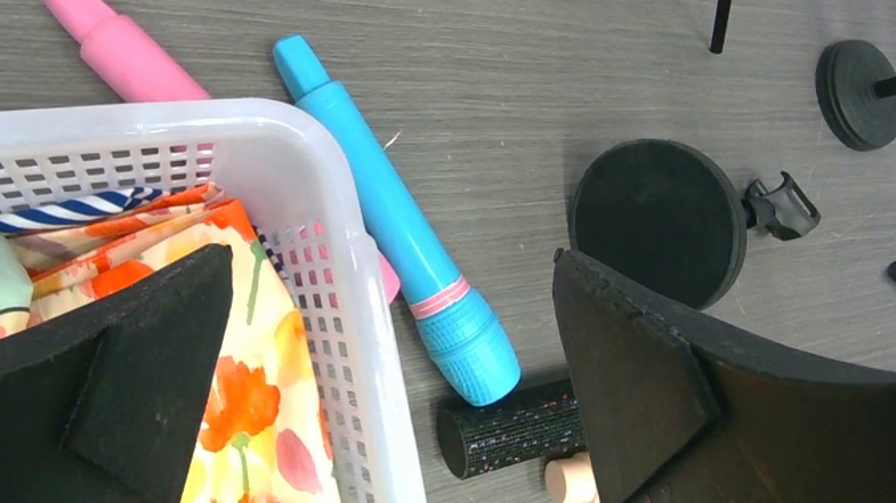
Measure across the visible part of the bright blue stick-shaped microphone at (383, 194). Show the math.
Physical span: about 23.1 cm
Edges: (294, 36), (498, 398)
Span in pixels = sqrt((498 - 294)^2 + (398 - 36)^2) = 416 px
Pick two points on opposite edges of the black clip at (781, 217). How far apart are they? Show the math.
Physical span: about 5.5 cm
Edges: (753, 181), (797, 237)
Span in pixels = sqrt((797 - 753)^2 + (237 - 181)^2) = 71 px
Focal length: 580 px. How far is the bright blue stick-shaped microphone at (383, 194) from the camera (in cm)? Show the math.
Depth = focal length * physical span / span in pixels = 580 * 23.1 / 416 = 32.2 cm
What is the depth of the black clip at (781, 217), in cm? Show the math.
Depth = focal length * physical span / span in pixels = 580 * 5.5 / 71 = 44.9 cm
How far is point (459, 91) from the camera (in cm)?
38.5
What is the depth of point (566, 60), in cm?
42.4
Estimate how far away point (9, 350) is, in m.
0.079
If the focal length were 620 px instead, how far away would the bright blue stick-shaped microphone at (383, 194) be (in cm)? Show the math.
Depth = focal length * physical span / span in pixels = 620 * 23.1 / 416 = 34.4 cm
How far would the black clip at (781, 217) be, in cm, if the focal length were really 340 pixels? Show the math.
Depth = focal length * physical span / span in pixels = 340 * 5.5 / 71 = 26.3 cm
